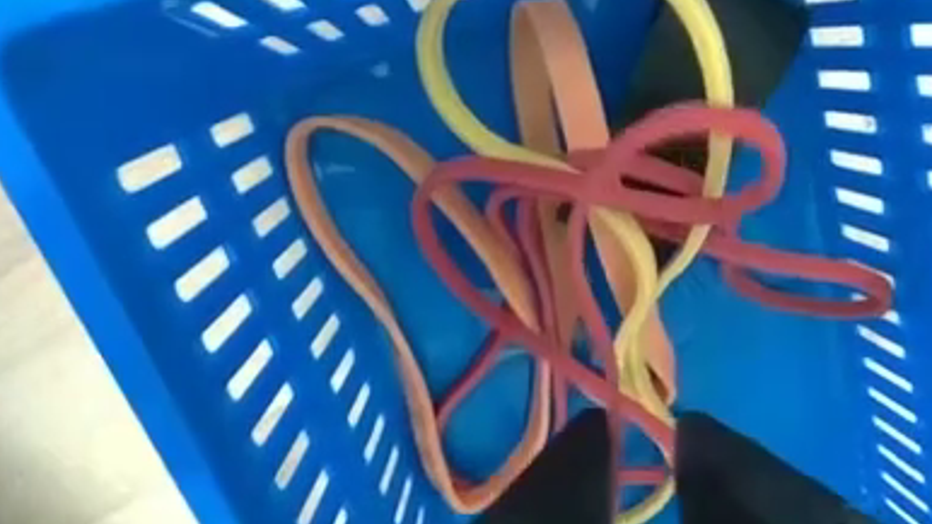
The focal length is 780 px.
wrist-cam TCP alignment to the blue basket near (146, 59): Left by 0.06 metres, up by 0.05 metres.
